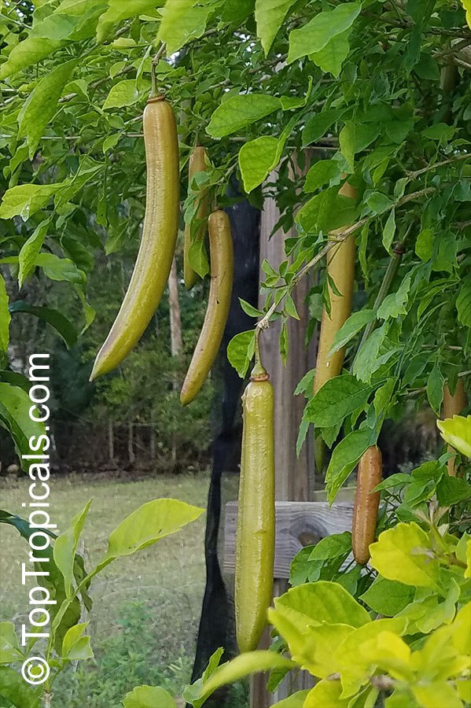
sensor-to-yellow-green elongated fruit near (255, 514) distance (millimeters) = 1116
length estimate for the yellow-green elongated fruit near (255, 514) (millimeters) = 271
width across the yellow-green elongated fruit near (255, 514) (millimeters) = 35
the yellow-green leaf near (405, 556) width (millimeters) = 43
camera-nearest of the yellow-green leaf near (405, 556) and the glossy green leaf near (149, 526) = yellow-green leaf
